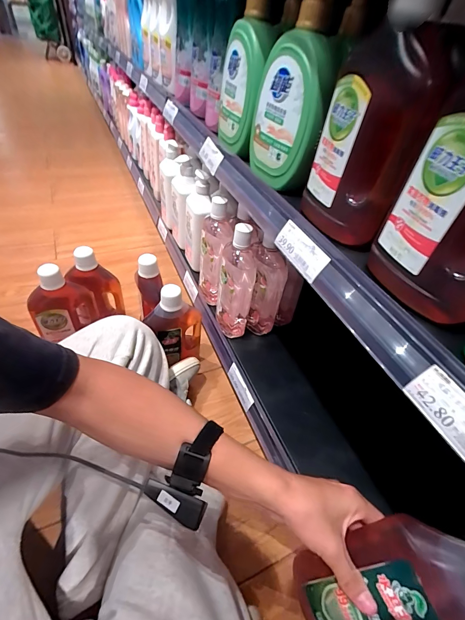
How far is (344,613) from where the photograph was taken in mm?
329

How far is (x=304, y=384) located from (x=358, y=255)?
338 mm

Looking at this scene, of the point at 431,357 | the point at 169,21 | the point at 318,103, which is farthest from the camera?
the point at 169,21

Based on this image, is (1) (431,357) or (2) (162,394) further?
(2) (162,394)

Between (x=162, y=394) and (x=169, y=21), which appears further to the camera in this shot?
(x=169, y=21)

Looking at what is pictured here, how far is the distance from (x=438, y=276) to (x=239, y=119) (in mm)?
416

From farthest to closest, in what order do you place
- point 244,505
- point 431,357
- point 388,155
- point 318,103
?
point 244,505 → point 318,103 → point 388,155 → point 431,357

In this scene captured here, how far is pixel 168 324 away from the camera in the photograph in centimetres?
71.0

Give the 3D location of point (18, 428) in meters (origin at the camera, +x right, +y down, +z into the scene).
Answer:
(-0.308, 0.171, 0.445)

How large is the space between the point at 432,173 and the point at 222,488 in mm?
377

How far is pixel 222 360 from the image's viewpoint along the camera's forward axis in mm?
714

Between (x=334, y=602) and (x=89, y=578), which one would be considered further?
(x=89, y=578)

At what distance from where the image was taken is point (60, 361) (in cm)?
30.6

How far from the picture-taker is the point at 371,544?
0.365m

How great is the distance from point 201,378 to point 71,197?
46.77 inches

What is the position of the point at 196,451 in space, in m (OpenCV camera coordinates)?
(-0.039, 0.153, 0.334)

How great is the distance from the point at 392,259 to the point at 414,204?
0.192 ft

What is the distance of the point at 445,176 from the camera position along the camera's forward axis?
0.866 feet

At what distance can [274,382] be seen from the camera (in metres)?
0.647

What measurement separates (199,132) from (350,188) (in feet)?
1.584

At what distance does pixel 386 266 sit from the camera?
1.138ft

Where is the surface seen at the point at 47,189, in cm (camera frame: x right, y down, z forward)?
(-84.2, -54.9, 140.6)

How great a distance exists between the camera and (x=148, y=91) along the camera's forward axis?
103.5cm
